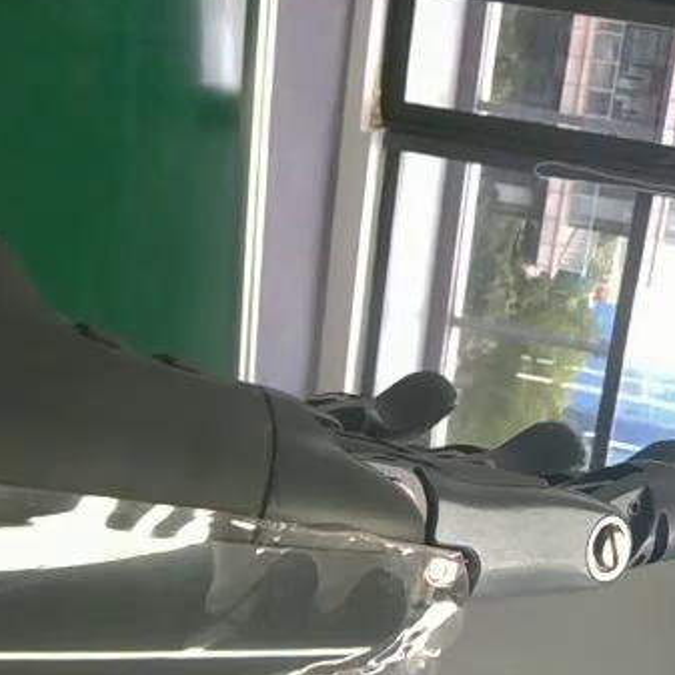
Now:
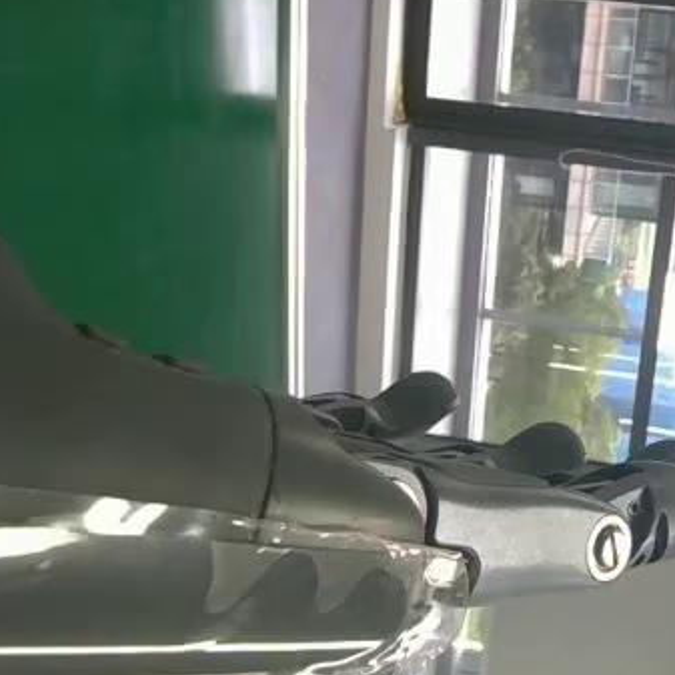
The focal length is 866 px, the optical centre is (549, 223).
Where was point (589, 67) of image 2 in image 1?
[573, 79]
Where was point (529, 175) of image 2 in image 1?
[507, 183]
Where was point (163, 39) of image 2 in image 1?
[130, 33]
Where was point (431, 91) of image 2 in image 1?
[410, 95]
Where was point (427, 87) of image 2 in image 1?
[406, 91]
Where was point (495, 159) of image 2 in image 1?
[472, 167]
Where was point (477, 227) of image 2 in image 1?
[451, 234]
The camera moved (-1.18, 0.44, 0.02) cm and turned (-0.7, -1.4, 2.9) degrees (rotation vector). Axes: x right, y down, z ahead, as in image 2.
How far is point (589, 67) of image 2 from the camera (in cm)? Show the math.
Match in image 1: (573, 79)
Lens distortion: small
Corrected for the turn = (573, 79) rotated by (0.7, 1.4, -2.9) degrees = (587, 66)
Shift in x = 587 − 589 = -2 px, too small to triangulate
Depth ≈ 239.4 cm
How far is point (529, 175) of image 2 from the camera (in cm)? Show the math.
Match in image 1: (507, 183)
Lens distortion: small
Corrected for the turn = (507, 183) rotated by (0.7, 1.4, -2.9) degrees = (526, 174)
Shift in x = 526 − 529 = -3 px, too small to triangulate
Depth ≈ 251.1 cm
